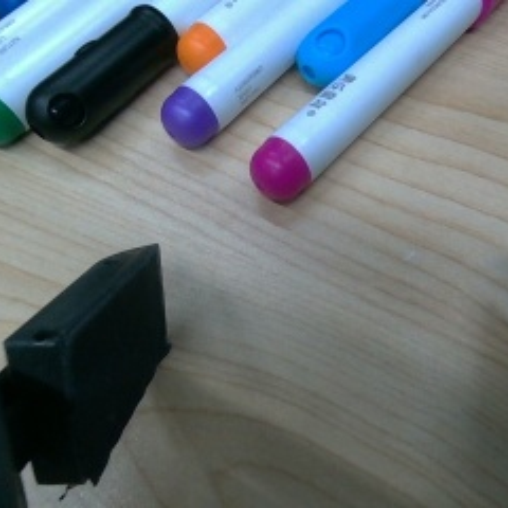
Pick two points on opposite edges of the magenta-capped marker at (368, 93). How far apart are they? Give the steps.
Physical size ≈ 1.5 cm
Endpoints: (346, 70), (384, 109)
Size in the image = √((384 - 346)² + (109 - 70)²) = 54 px
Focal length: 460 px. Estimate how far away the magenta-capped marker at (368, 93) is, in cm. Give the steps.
Depth = focal length · physical size / size in the image = 460 · 1.5 / 54 = 12.8 cm
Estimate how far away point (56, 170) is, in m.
0.124
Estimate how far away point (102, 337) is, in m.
0.068
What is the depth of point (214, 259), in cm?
11.2
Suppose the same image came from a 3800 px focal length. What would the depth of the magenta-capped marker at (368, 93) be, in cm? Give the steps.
Depth = focal length · physical size / size in the image = 3800 · 1.5 / 54 = 105.6 cm
